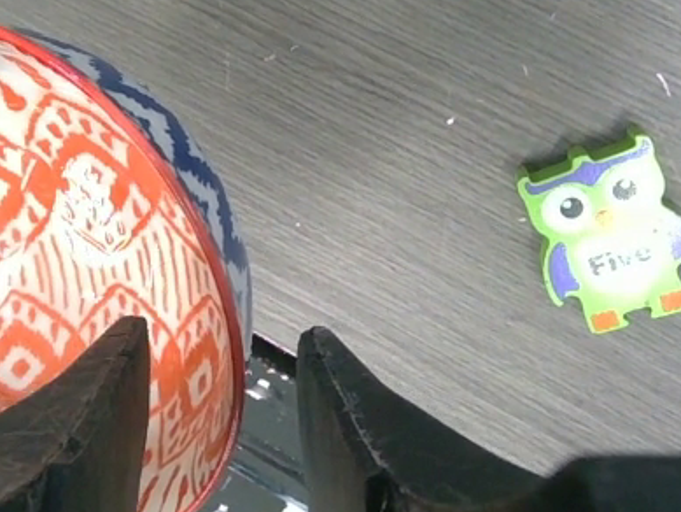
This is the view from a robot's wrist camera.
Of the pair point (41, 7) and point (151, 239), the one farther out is point (41, 7).
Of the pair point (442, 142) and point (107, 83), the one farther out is point (442, 142).
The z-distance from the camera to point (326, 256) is 0.338 metres.
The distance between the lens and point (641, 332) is 0.326 metres.
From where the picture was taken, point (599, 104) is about 0.300 metres away.
